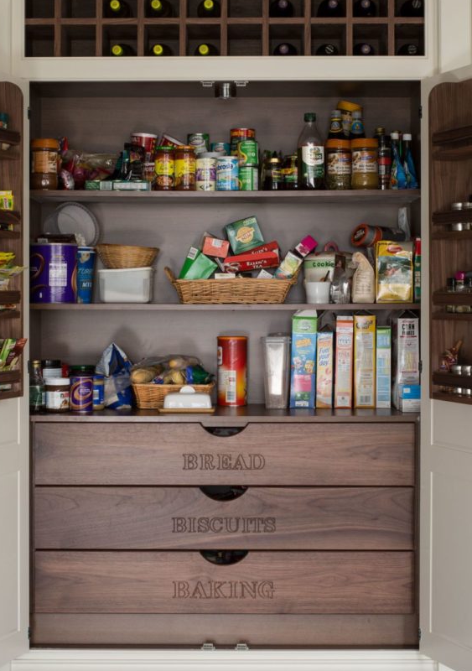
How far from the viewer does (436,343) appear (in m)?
2.80

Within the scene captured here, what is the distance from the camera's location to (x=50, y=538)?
9.61 feet

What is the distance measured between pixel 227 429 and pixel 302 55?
1323 millimetres

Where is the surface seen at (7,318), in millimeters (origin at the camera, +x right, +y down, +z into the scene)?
(-750, -56, 2768)

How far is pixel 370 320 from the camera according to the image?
10.2 feet

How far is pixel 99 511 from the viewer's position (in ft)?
9.58

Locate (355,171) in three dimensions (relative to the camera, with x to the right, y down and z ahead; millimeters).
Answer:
(430, -589, 3044)

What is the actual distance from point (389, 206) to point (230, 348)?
85cm

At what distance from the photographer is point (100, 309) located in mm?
3024

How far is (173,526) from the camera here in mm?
2924

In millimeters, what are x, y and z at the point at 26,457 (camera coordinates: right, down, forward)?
(-720, 419, 2910)

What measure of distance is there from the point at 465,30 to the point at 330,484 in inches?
63.8

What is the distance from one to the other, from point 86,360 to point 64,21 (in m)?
1.26

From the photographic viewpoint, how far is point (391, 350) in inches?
123

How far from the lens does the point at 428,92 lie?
112 inches

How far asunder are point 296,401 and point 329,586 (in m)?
0.66

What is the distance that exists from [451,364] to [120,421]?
1.12 m

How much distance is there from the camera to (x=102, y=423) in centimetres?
292
